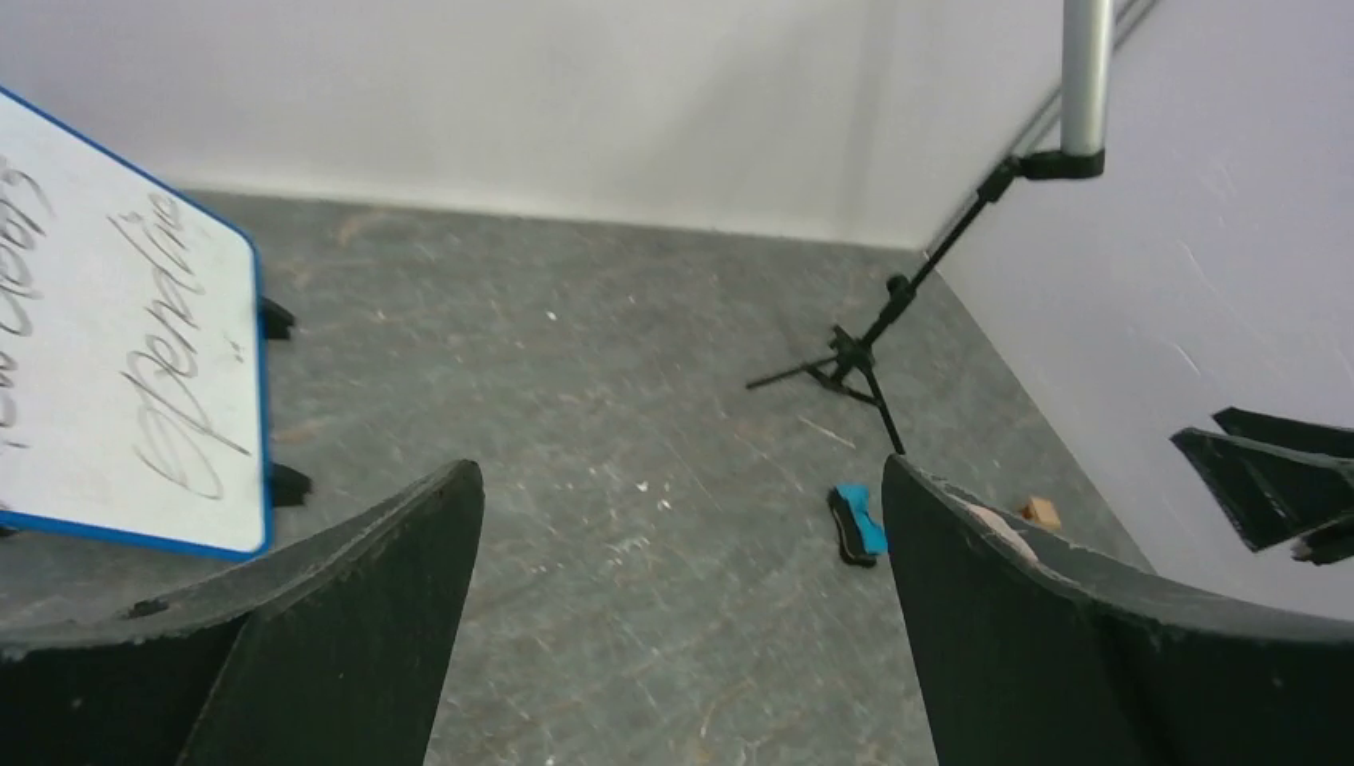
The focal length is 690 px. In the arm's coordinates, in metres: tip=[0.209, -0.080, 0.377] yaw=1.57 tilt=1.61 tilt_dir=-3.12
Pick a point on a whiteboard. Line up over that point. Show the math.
Whiteboard: pixel (133, 418)
Spot straight below the gripper: below the image
Offset right in the image ≈ -0.233 m
Offset up in the image ≈ 0.165 m
Image right, in the arm's axes = (cos(yaw), sin(yaw)) = (cos(1.57), sin(1.57)) = (0.001, 1.000)
Image up, in the arm's axes = (-sin(yaw), cos(yaw)) = (-1.000, 0.001)
Move = offset right * image right + offset up * image up = -0.233 * (0.001, 1.000) + 0.165 * (-1.000, 0.001) = (-0.165, -0.233) m
New position = tip + move = (0.209, -0.080) + (-0.165, -0.233) = (0.044, -0.313) m
Length of the move = sqrt((-0.165)^2 + (-0.233)^2) = 0.286 m
Lined up already (within 0.02 m)? 0.286 >= 0.02, so no
